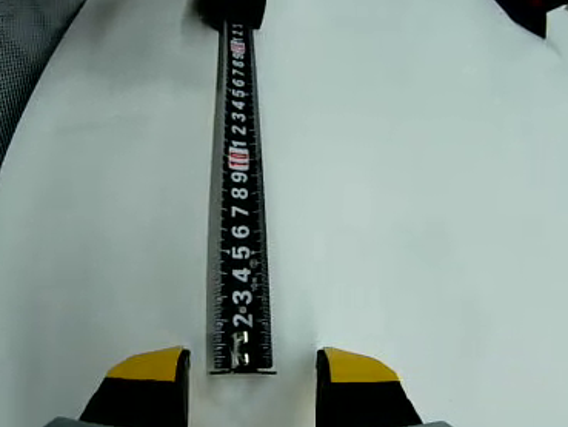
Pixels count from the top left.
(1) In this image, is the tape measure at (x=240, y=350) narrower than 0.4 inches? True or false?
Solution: False.
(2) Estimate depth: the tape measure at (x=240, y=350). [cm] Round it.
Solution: 12 centimeters.
